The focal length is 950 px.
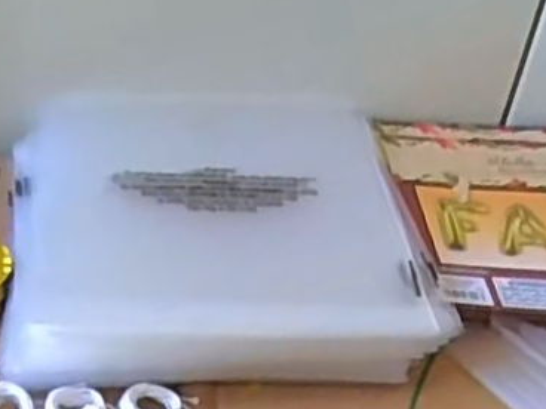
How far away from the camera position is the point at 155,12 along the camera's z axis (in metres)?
0.76

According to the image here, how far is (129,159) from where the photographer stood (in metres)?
0.57

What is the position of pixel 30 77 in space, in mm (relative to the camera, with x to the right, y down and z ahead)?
(-187, -98, 729)

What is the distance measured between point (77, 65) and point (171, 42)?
0.08m

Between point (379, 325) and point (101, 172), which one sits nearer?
point (379, 325)

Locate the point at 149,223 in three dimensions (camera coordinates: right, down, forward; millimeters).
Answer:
(-70, 10, 530)

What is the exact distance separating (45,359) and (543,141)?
15.00 inches

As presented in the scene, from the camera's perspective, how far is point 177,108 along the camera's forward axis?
616 mm

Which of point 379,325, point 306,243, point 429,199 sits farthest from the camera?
point 429,199

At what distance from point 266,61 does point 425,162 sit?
0.20m

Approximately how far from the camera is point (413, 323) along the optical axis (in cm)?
48.3

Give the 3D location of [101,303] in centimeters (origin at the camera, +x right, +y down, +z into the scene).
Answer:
(-8.7, 5.0, 47.9)

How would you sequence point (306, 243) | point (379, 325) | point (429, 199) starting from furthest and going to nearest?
point (429, 199)
point (306, 243)
point (379, 325)

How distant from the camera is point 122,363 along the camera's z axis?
0.47 metres

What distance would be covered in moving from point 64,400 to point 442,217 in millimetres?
255

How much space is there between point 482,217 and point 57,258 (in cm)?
25.7

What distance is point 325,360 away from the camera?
479 millimetres

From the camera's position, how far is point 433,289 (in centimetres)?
51.0

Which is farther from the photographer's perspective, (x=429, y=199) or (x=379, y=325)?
(x=429, y=199)

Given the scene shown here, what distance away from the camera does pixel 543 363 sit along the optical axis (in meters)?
0.51

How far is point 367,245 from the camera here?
21.02 inches

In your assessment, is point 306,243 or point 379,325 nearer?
point 379,325

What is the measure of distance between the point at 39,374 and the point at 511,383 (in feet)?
0.79
